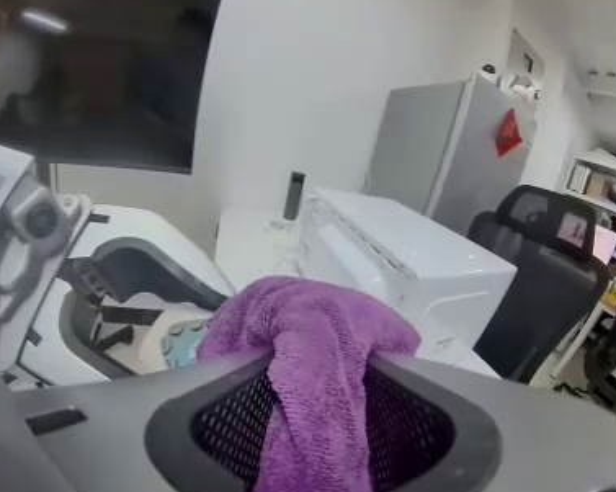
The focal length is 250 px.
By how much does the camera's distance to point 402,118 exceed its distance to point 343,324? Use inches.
~34.9 inches

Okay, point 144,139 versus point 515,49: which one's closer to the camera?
Point 144,139

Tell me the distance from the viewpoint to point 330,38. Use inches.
~35.2 inches

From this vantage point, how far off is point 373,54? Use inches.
~38.2 inches

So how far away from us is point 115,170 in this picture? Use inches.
~36.0 inches

